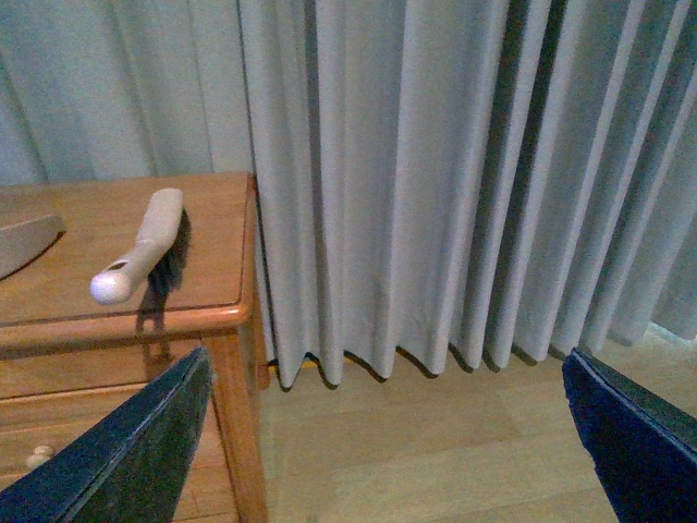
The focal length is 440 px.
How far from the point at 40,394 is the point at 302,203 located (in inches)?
20.34

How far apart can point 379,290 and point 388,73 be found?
0.432m

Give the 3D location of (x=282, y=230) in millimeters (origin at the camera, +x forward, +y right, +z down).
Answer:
(826, -125, -70)

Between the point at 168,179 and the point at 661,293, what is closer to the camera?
the point at 168,179

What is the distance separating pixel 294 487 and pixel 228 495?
9.34 inches

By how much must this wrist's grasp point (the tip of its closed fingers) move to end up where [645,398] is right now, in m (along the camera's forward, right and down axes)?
(-0.020, 0.048, 0.002)

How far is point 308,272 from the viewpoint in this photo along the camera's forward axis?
916 mm

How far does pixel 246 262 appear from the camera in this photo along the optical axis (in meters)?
0.503

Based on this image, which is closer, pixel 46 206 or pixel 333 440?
pixel 46 206

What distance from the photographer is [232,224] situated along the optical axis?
57.3cm

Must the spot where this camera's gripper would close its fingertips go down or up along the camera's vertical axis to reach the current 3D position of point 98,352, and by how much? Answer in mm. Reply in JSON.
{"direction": "down", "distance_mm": 63}

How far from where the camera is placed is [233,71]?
68.9cm

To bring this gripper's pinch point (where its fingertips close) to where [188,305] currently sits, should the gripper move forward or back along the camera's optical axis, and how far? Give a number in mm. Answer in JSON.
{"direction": "forward", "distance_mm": 323}

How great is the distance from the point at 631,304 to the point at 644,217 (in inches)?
11.77

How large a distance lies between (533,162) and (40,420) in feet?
2.775

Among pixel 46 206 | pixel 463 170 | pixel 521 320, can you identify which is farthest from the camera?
pixel 521 320

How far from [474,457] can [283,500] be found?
373 mm

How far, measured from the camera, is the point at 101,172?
0.732 metres

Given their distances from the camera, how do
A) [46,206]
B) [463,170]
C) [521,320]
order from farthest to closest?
1. [521,320]
2. [463,170]
3. [46,206]

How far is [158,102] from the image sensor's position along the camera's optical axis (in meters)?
0.704

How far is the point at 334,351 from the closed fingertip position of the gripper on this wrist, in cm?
89.2

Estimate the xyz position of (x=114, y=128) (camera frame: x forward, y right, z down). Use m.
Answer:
(0.698, -0.379, -0.226)

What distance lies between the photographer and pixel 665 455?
7.2cm

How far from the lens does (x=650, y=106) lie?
78.5cm

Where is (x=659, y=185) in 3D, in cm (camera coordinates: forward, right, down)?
(90.6, 65.6, -17.2)

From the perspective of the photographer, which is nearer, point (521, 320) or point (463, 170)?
point (463, 170)

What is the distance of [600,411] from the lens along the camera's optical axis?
0.287 feet
